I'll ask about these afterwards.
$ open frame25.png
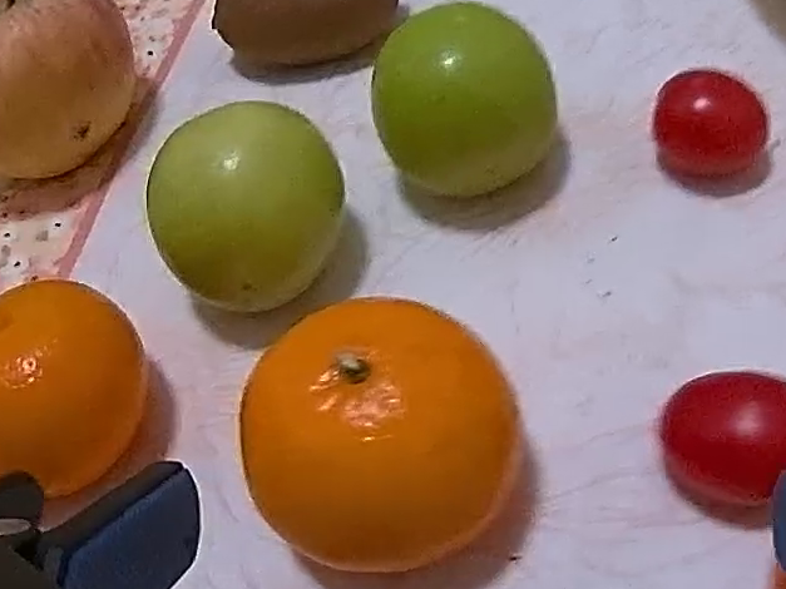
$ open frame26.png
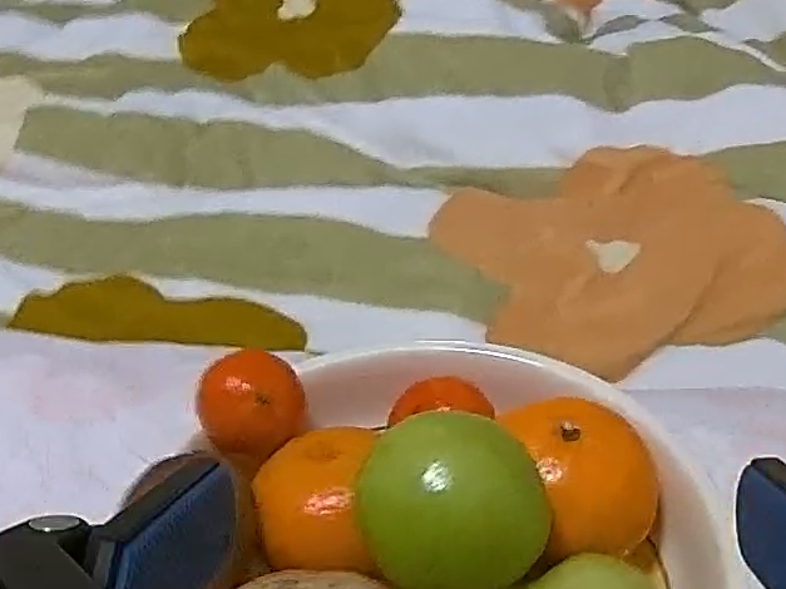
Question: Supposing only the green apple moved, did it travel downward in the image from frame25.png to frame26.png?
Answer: yes

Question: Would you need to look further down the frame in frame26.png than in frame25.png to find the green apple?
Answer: yes

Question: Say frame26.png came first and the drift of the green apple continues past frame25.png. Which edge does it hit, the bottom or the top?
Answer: the top

